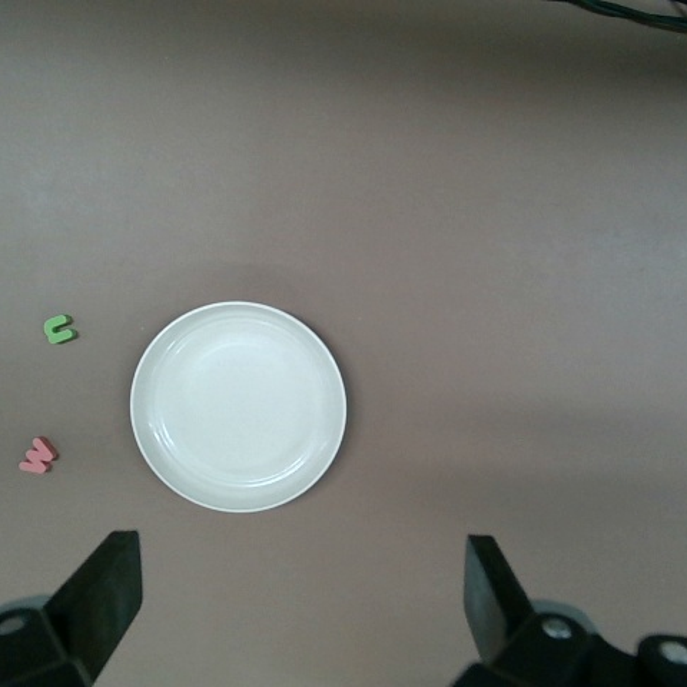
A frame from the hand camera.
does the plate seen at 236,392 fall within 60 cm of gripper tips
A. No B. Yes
B

